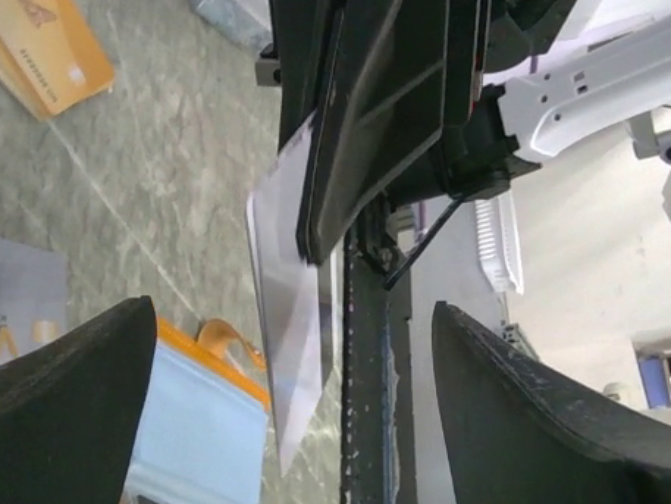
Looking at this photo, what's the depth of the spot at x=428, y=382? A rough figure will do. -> 621mm
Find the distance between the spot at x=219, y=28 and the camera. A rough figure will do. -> 418mm
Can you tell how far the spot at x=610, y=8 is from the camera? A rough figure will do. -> 316mm
